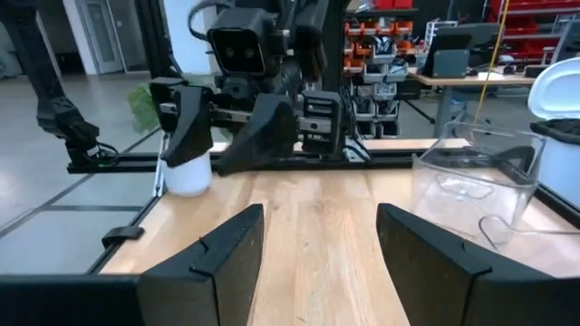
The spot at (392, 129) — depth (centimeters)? around 237.5 cm
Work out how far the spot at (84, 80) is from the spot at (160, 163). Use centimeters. around 606.8 cm
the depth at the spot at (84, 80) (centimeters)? around 528.4 cm
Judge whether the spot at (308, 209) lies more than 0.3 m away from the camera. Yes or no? yes
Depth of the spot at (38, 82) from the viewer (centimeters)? around 58.7 cm
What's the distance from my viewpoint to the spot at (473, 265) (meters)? around 0.061 m
